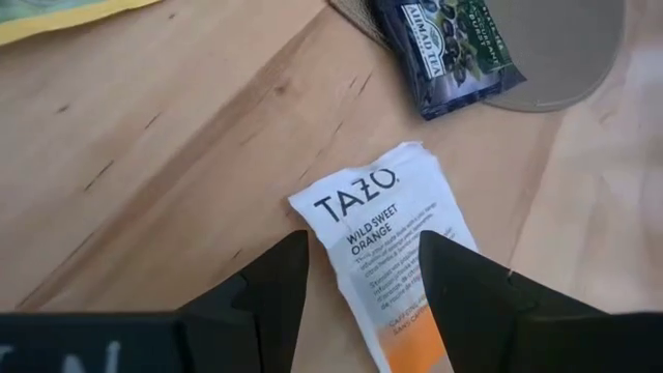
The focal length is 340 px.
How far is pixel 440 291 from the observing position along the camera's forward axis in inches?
3.50

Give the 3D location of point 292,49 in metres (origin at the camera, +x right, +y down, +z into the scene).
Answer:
(-0.015, -0.050, 0.119)

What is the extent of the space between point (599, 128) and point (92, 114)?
275mm

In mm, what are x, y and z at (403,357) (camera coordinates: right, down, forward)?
(25, 60, 118)

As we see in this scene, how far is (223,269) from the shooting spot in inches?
3.86

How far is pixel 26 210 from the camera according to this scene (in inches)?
3.11

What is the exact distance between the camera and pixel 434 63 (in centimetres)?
14.1

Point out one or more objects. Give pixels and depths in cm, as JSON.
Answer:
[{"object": "white-and-orange packet", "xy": [399, 263], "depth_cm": 12.4}, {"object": "dark blue packet", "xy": [450, 52], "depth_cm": 14.7}]

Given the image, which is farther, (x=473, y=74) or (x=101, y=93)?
(x=473, y=74)

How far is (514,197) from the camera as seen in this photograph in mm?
167

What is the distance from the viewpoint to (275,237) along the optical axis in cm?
10.7

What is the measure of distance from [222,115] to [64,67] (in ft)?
0.13

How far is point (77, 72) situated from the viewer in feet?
0.29

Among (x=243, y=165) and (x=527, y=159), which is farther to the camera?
(x=527, y=159)

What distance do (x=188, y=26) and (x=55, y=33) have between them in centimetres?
3.3

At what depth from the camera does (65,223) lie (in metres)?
0.08

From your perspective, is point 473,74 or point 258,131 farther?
point 473,74

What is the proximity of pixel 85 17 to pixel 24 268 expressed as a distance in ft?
0.22
